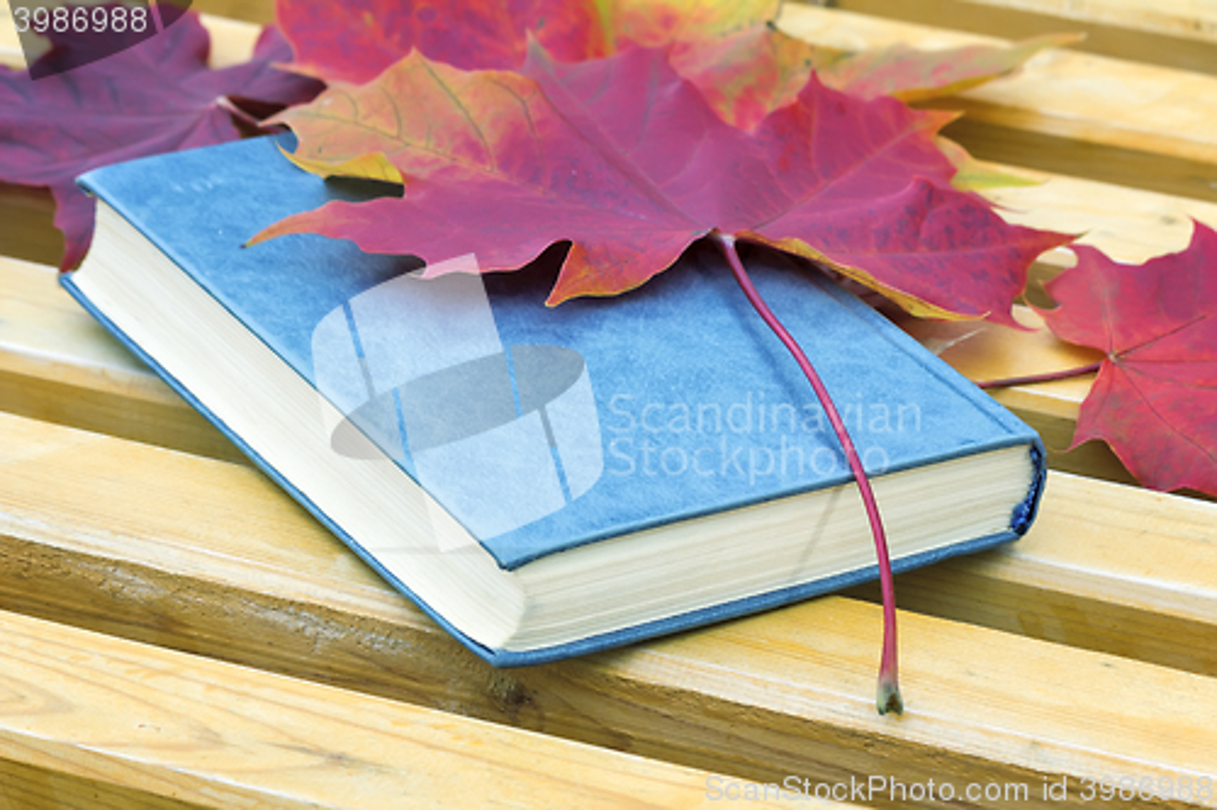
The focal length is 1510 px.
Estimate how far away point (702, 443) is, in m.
0.310
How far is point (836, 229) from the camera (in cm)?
35.1
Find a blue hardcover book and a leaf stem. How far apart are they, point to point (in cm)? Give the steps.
Blue hardcover book: pixel (546, 417), depth ≈ 31.2 cm
Leaf stem: pixel (862, 480), depth ≈ 30.3 cm
Offset across the image ≈ 6.5 cm
Depth offset = 31.2 - 30.3 = 0.9 cm
Straight-line distance = √(offset across the image² + depth offset²) = √(6.5² + 0.9²) = 6.6 cm
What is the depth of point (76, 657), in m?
0.304
